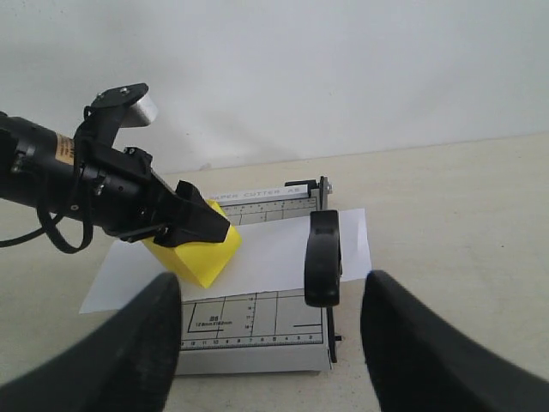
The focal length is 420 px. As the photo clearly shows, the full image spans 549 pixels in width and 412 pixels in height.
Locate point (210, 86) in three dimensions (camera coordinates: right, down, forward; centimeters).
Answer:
(-9.0, -14.4, 60.4)

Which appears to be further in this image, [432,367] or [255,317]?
[255,317]

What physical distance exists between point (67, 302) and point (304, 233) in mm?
282

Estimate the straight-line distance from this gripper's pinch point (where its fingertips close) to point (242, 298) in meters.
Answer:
0.284

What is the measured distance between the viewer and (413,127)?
61.4 centimetres

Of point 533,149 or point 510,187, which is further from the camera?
point 533,149

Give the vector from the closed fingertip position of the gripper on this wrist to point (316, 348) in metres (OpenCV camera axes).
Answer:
(0.035, 0.097, 0.220)

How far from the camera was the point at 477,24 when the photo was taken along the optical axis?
527 millimetres

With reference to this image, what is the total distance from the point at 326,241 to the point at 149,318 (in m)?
0.160

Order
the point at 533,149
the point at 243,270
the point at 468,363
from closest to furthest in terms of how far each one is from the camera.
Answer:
the point at 468,363
the point at 243,270
the point at 533,149

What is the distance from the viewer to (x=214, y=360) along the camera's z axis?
36.0 centimetres

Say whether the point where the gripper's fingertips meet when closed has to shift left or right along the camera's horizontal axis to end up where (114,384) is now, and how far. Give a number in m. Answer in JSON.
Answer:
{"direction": "left", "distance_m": 0.026}

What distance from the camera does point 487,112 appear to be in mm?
591

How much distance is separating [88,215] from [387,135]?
45.3 cm

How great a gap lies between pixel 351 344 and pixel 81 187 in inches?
10.17

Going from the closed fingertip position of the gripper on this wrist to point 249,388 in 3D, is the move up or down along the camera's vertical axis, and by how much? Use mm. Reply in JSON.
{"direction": "down", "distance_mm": 138}

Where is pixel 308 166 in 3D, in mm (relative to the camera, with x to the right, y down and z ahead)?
(53, -32, 640)

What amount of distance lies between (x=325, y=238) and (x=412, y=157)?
1.335 feet

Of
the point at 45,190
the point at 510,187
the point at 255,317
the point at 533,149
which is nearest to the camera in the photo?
the point at 45,190

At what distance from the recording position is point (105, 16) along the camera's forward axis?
561mm

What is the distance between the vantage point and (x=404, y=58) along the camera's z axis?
558 mm

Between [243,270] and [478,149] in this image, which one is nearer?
[243,270]

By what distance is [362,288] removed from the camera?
1.400ft

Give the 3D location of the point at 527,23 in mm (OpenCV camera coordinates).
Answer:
(311, -200, 522)

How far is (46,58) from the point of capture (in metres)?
0.602

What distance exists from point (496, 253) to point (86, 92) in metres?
0.577

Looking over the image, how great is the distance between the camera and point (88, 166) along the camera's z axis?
0.294 metres
